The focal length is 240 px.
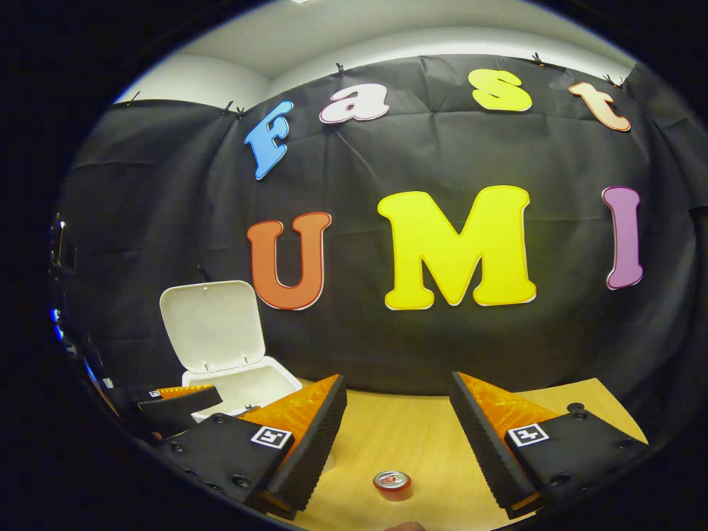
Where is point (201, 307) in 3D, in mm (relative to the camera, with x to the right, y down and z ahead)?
(-295, 83, 372)

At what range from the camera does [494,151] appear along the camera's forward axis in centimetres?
44.3

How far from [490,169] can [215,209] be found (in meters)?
0.977

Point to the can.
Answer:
(392, 484)

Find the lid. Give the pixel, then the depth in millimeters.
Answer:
(213, 324), 389 millimeters

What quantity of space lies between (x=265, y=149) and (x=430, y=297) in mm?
838

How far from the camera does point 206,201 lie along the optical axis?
836mm

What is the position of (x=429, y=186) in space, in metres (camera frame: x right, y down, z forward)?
(0.175, -0.220, 0.520)

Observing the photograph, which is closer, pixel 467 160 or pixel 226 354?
pixel 226 354

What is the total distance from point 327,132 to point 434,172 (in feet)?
1.295

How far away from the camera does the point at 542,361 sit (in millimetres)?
412

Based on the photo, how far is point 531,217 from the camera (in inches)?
16.05

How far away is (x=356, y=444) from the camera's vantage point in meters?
0.416

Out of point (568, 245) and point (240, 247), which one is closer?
point (568, 245)

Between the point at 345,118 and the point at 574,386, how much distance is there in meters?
1.213

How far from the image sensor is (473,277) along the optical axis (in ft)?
1.558

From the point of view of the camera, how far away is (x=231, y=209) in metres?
0.814

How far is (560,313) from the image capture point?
0.381 m

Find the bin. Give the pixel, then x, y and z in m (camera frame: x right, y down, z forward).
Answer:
[250,387], at (-0.241, 0.289, 0.411)

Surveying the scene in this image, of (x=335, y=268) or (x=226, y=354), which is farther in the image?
(x=335, y=268)
